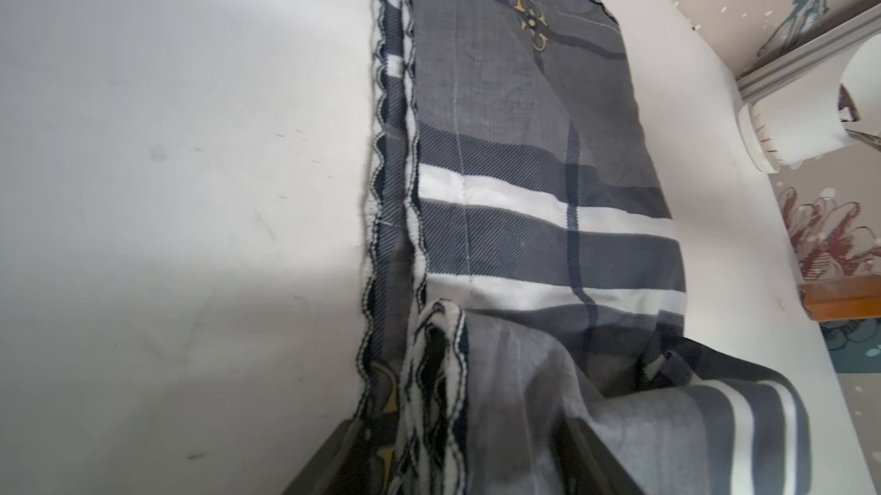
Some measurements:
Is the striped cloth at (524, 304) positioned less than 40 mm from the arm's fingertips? no
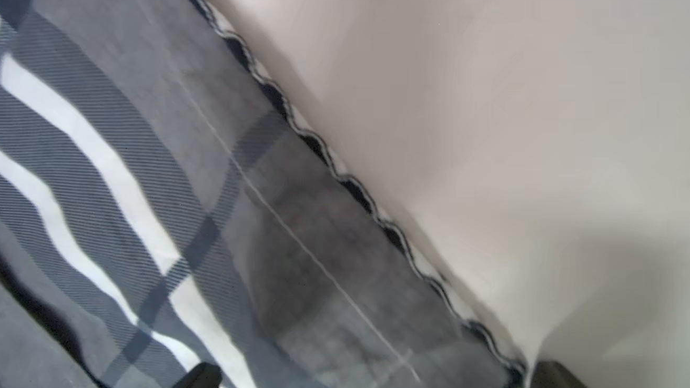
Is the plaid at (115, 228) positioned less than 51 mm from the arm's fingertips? no
